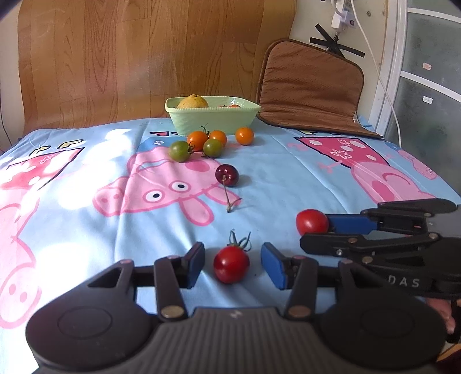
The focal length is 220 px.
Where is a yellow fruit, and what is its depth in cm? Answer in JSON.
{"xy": [192, 102], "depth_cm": 37.9}
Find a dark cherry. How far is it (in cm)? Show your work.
Location: (227, 175)
Opposite edges: (215, 169), (238, 180)
Apparent size = √((238 − 215)² + (180 − 169)²) = 25 px
Real size ≈ 2.7 cm
Depth = focal length × real size / apparent size = 220 × 2.7 / 25 = 23.8 cm
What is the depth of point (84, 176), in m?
0.234
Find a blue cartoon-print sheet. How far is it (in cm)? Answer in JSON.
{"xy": [288, 178], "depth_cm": 26.7}
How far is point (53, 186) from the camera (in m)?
0.210
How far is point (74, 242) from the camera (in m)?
0.150
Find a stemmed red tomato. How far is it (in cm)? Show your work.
Location: (231, 264)
Opposite edges: (216, 254), (249, 260)
Apparent size = √((249 − 216)² + (260 − 254)²) = 34 px
Real size ≈ 2.3 cm
Depth = focal length × real size / apparent size = 220 × 2.3 / 34 = 14.9 cm
